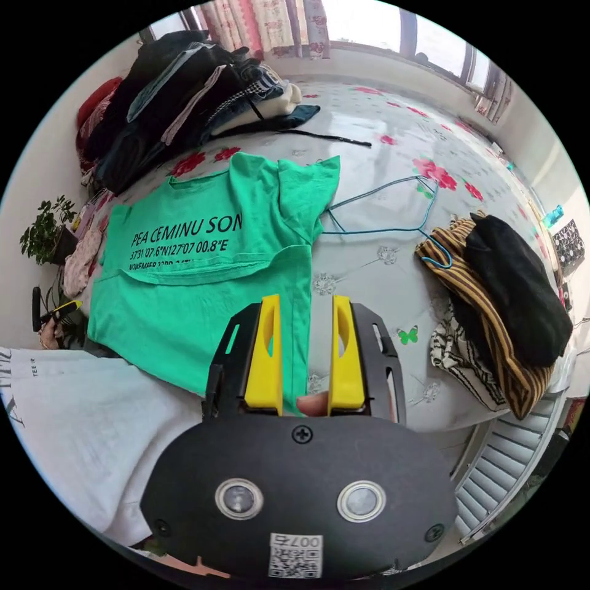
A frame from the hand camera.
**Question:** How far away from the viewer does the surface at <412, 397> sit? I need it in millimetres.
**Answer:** 187 millimetres.

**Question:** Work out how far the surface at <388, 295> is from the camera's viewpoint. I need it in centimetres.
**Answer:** 22.7 centimetres.

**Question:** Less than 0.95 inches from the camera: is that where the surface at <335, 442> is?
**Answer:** No.

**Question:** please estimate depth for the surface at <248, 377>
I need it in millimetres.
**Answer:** 68 millimetres.

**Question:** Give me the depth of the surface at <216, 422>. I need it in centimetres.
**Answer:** 4.6 centimetres.

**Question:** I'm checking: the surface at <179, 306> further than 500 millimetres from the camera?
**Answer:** No.

